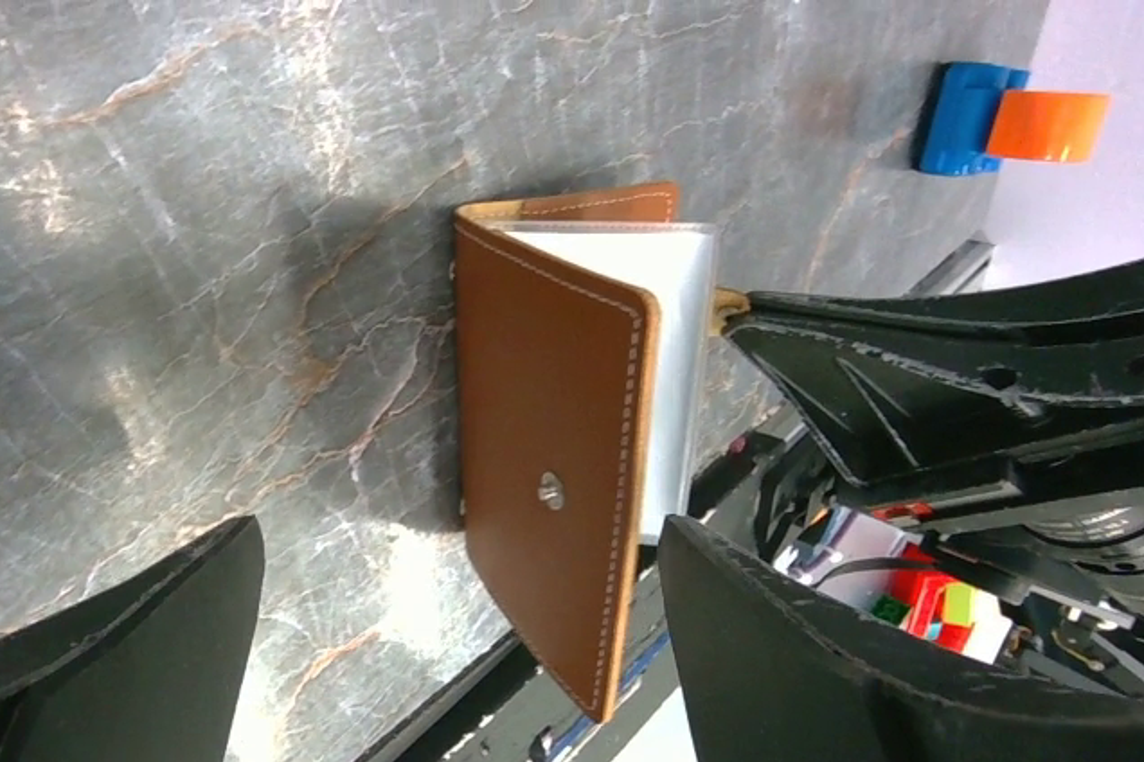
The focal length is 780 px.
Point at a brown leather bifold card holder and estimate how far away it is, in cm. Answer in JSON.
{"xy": [607, 493], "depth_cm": 16.1}
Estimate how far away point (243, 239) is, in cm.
15.9
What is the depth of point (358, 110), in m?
0.17
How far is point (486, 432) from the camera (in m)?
0.21
